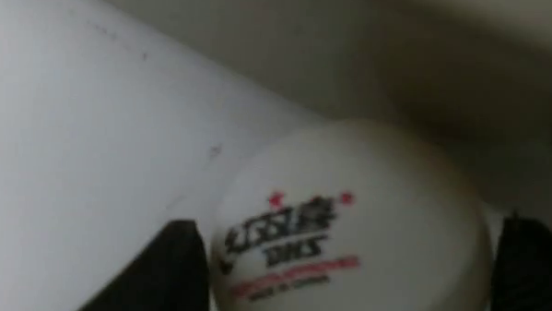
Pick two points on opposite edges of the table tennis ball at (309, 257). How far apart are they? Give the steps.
Physical span ≈ 3.5 cm
Edge pixels: (211, 257), (490, 257)
Span in the image = 490 - 211 = 279 px
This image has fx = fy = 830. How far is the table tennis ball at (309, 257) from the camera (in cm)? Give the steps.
Depth = focal length · physical span / span in the image = 830 · 3.5 / 279 = 10.4 cm
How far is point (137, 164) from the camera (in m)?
0.152
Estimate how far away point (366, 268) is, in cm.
10.0
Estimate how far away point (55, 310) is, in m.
0.135
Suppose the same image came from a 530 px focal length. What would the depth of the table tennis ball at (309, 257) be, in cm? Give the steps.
Depth = focal length · physical span / span in the image = 530 · 3.5 / 279 = 6.6 cm
